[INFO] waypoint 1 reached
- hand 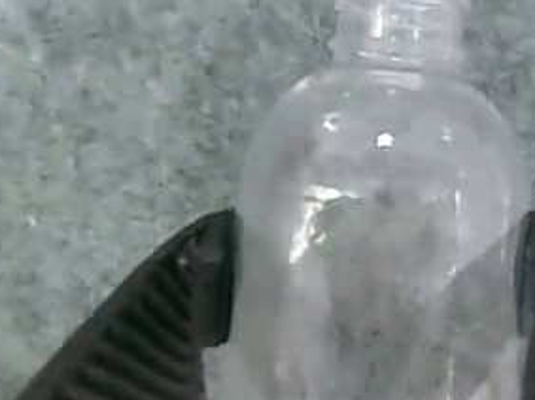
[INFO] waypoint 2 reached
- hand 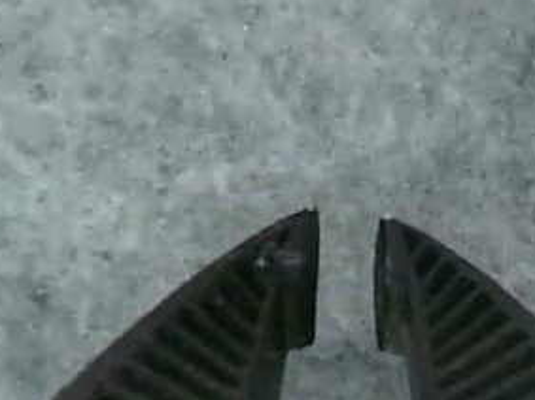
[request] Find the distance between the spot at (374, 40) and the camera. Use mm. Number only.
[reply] 143
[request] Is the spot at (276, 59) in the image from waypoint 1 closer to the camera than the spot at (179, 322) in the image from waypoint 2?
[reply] No.
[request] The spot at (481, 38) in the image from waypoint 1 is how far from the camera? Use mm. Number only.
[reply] 139
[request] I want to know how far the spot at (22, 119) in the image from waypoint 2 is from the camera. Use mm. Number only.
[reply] 139
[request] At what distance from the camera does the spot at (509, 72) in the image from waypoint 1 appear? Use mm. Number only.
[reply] 140
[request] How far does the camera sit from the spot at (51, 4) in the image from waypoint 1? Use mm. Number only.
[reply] 134
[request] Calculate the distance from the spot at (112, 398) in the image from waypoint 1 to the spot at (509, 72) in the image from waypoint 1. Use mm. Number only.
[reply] 82
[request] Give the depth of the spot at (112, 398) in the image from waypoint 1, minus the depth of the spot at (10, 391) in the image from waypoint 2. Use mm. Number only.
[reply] -41
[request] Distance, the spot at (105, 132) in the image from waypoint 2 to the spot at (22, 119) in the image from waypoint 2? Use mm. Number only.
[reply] 12
